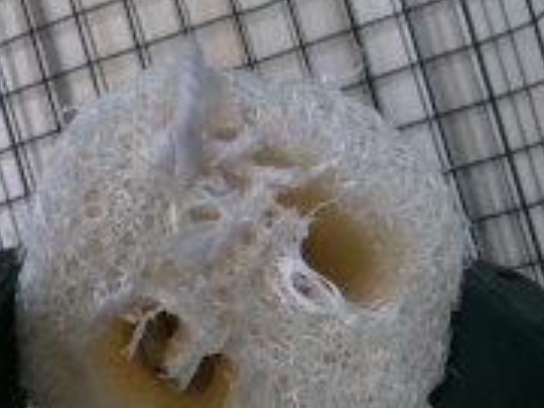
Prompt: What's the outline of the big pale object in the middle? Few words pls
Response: Roughly round

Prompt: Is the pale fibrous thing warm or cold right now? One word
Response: Unknown

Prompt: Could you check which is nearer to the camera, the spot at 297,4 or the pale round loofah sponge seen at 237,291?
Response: I'd say the pale round loofah sponge seen at 237,291.

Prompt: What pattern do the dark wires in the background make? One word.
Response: Grid

